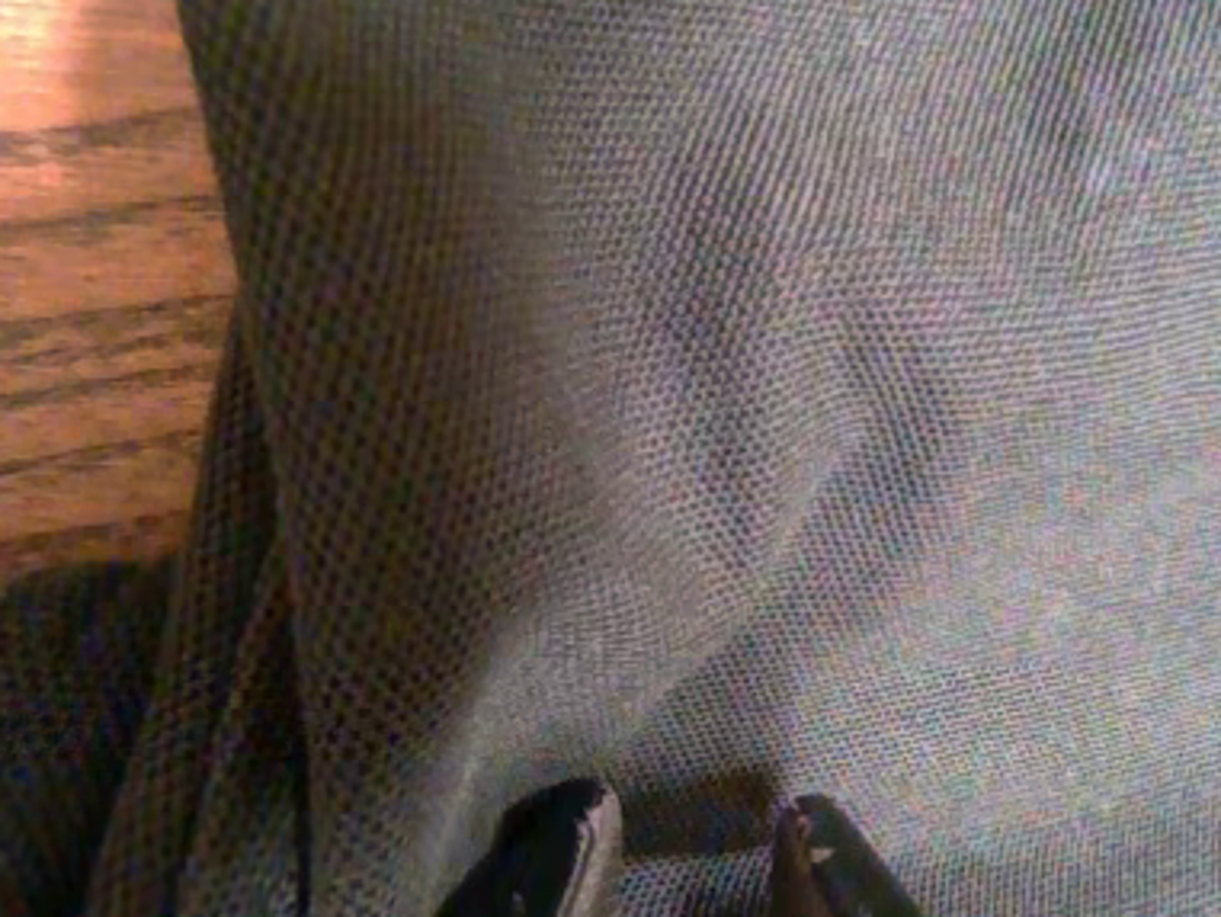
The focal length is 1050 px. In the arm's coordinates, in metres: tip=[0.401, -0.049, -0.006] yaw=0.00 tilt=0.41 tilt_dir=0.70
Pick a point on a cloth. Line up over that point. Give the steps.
Cloth: at (969, 402)
Where the gripper would land: (683, 824)
Offset right in the picture ≈ 0.027 m
Offset up in the picture ≈ 0.039 m
Picture right, in the arm's axes = (cos(yaw), sin(yaw)) = (cos(0.00), sin(0.00)) = (1.000, 0.000)
Picture up, in the arm's axes = (-sin(yaw), cos(yaw)) = (0.000, 1.000)
Move = offset right * picture right + offset up * picture up = 0.027 * (1.000, 0.000) + 0.039 * (0.000, 1.000) = (0.027, 0.039) m
Goal = tip + move = (0.401, -0.049) + (0.027, 0.039) = (0.428, -0.010) m
Length of the move = sqrt(0.027^2 + 0.039^2) = 0.047 m
Lined up to begin with (within 0.02 m)? 0.047 >= 0.02, so no
